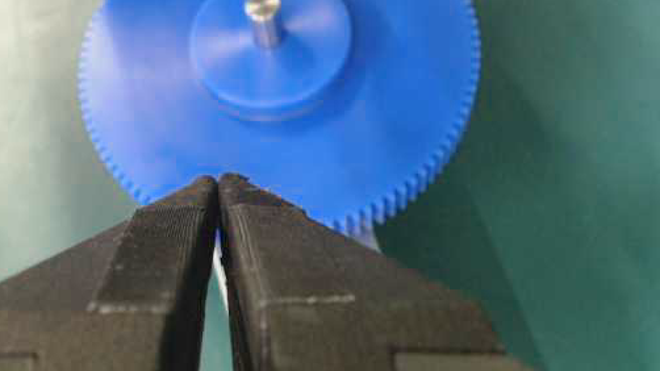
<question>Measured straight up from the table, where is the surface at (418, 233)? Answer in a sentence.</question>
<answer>Its height is 0.0 centimeters.</answer>
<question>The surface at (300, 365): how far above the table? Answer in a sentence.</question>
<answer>Its height is 25.5 centimeters.</answer>
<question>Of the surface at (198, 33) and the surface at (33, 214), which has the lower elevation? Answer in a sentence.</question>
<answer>The surface at (33, 214) is lower.</answer>
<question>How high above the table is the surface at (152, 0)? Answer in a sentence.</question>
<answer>Its height is 5.4 centimeters.</answer>
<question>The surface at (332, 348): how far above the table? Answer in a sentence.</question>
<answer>Its height is 25.3 centimeters.</answer>
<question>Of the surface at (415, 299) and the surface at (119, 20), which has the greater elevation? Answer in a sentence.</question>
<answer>The surface at (415, 299) is higher.</answer>
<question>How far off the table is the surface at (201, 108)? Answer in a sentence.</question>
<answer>It's 5.2 centimeters up.</answer>
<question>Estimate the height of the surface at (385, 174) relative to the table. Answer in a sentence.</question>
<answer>It's 5.1 centimeters up.</answer>
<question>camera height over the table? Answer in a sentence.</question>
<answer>The camera is at 31.5 centimeters.</answer>
